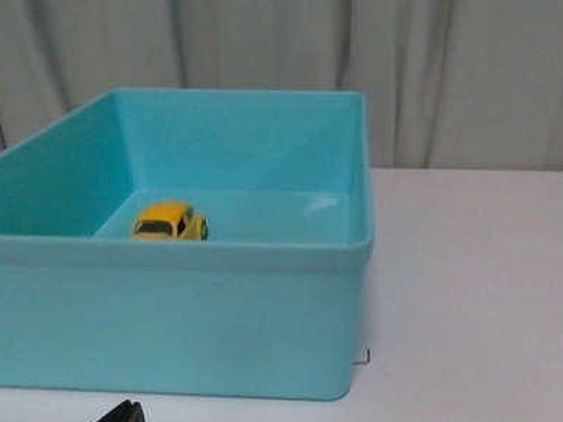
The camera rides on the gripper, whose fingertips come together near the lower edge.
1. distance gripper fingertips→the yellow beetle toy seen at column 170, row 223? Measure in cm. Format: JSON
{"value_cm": 38.8}
